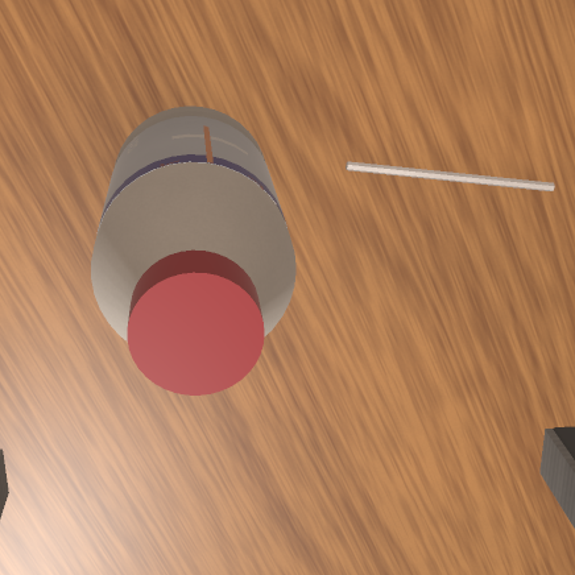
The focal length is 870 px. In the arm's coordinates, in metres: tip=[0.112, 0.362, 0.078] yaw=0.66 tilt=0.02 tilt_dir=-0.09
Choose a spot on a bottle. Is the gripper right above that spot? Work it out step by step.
Bottle: pixel (193, 251)
Where the gripper would land: (254, 348)
Offset right in the image ≈ -0.012 m
Offset up in the image ≈ 0.018 m
Image right, in the arm's axes = (cos(yaw), sin(yaw)) = (cos(0.66), sin(0.66)) = (0.790, 0.613)
Image up, in the arm's axes = (-sin(yaw), cos(yaw)) = (-0.613, 0.790)
Move = offset right × image right + offset up × image up = -0.012 × (0.790, 0.613) + 0.018 × (-0.613, 0.790) = (-0.021, 0.007) m
New position = tip + move = (0.112, 0.362) + (-0.021, 0.007) = (0.091, 0.369) m
Length of the move = √((-0.021)² + 0.007²) = 0.022 m
Lined up (within 0.02 m)? 0.022 ≥ 0.02, so no
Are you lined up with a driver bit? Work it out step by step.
Driver bit: pixel (450, 176)
Where the gripper would land: (254, 348)
Offset right in the image ≈ 0.074 m
Offset up in the image ≈ 0.003 m
Image right, in the arm's axes = (cos(yaw), sin(yaw)) = (cos(0.66), sin(0.66)) = (0.790, 0.613)
Image up, in the arm's axes = (-sin(yaw), cos(yaw)) = (-0.613, 0.790)
Move = offset right × image right + offset up × image up = 0.074 × (0.790, 0.613) + 0.003 × (-0.613, 0.790) = (0.057, 0.048) m
New position = tip + move = (0.112, 0.362) + (0.057, 0.048) = (0.169, 0.410) m
Length of the move = √(0.057² + 0.048²) = 0.075 m
Lined up (within 0.02 m)? 0.075 ≥ 0.02, so no
